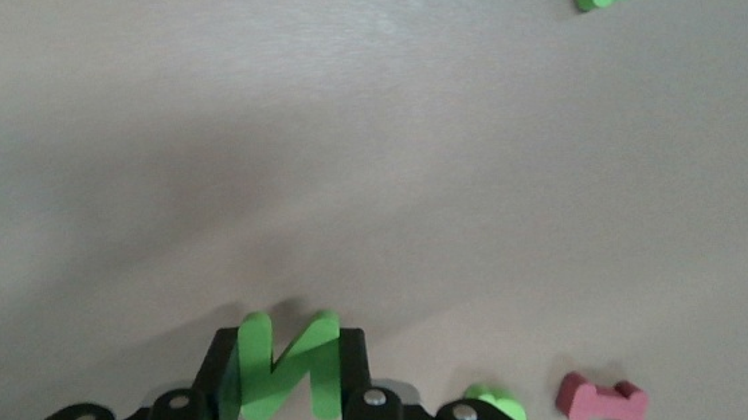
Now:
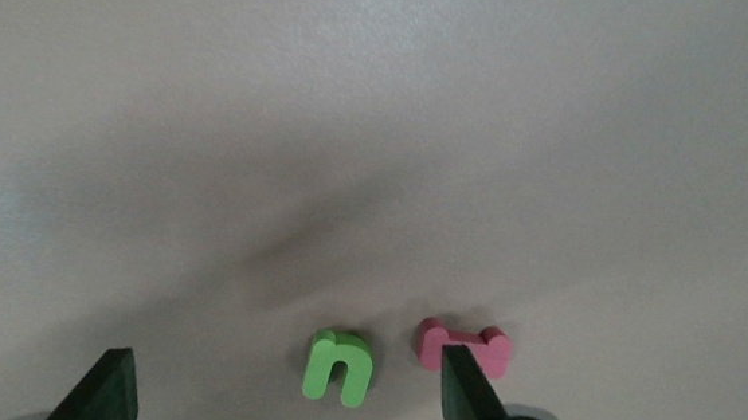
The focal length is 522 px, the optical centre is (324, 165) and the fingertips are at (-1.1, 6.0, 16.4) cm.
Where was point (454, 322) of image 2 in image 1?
[594, 376]
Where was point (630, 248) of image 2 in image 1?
out of view
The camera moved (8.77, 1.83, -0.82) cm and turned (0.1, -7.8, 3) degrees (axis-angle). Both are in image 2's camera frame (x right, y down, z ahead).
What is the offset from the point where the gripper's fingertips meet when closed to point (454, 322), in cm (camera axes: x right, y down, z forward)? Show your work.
Match in image 1: (594, 376)
Lens distortion: small
Corrected for the turn = (594, 376) rotated by (-0.1, 7.8, -3) degrees = (704, 378)
Disparity in x = 704 - 454 = 250 px
Pixels from centre = 704 - 324 = 380 px
Depth = (focal length * move right - pixels from centre * move ahead) / disparity = (522 * 8.77 - 380 * (-0.82)) / 250 = (4577.94 - (-311.6)) / 250 = 4889.54 / 250 = 19.6 cm
Right of the camera = (x - centre x) * depth / focal length = (454 - 324) * 19.6 / 522 = 4.9 cm
Down from the camera = (y - centre y) * depth / focal length = (322 - 165) * 19.6 / 522 = 5.9 cm
From the fingertips = (right, down, depth) - fingertips = (4.9, 5.9, 19.6) - (-1.1, 6.0, 16.4) = (6.0, -0.1, 3.2) cm
Between the fingers? no
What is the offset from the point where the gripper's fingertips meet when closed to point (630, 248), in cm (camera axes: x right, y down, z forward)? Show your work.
Match in image 1: out of view, so can't triangulate
Estimated depth: about 19.2 cm
Right of the camera: about 11.4 cm
Down from the camera: about 3.1 cm
From the fingertips = (right, down, depth) - fingertips = (11.4, 3.1, 19.2) - (-1.1, 6.0, 16.4) = (12.5, -2.9, 2.8) cm
Between the fingers? no
